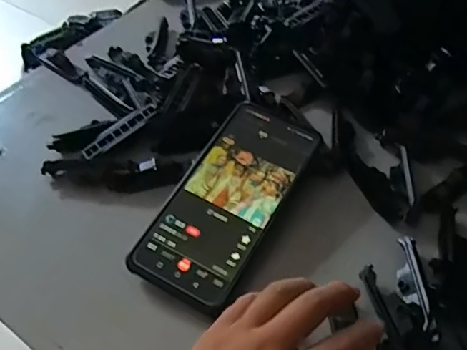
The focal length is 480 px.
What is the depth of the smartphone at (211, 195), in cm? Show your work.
Edge pixels: (273, 113), (169, 292)
Real span across the view ~ 15.9 cm
Apparent span = sqrt((273 - 169)**2 + (292 - 113)**2) = 207 px
Depth = focal length * real span / apparent span = 480 * 15.9 / 207 = 36.9 cm
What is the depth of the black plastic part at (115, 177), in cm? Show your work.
Edge pixels: (41, 173), (185, 171)
Real span across the view ~ 12.0 cm
Apparent span = sqrt((185 - 41)**2 + (173 - 171)**2) = 144 px
Depth = focal length * real span / apparent span = 480 * 12.0 / 144 = 40.0 cm
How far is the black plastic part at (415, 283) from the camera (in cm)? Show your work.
Edge pixels: (398, 238), (435, 343)
Real span across the view ~ 7.6 cm
Apparent span = sqrt((435 - 398)**2 + (343 - 238)**2) = 111 px
Depth = focal length * real span / apparent span = 480 * 7.6 / 111 = 32.9 cm
